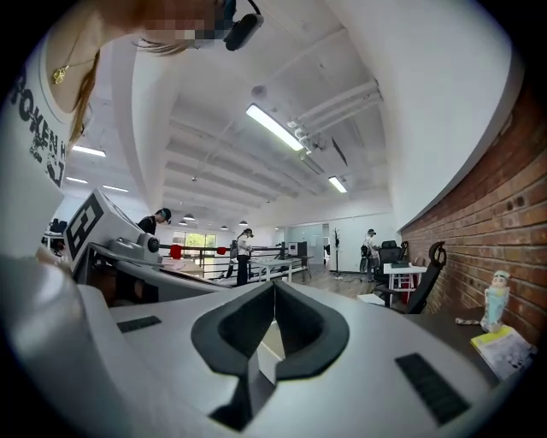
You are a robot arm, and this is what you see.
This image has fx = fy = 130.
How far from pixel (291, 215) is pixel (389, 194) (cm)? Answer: approximately 432.0 centimeters
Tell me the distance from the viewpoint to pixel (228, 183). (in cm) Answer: approximately 507.1 centimeters
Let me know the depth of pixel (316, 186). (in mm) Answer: approximately 5088 millimeters
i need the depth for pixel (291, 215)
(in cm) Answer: approximately 641.0 centimeters
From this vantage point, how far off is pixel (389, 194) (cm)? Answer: approximately 366.1 centimeters
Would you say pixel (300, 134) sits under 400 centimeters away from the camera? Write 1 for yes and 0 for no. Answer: 1
